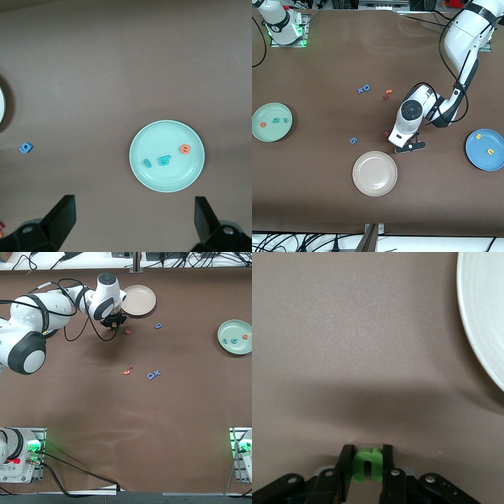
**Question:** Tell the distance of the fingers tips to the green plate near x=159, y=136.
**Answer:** 15.3 inches

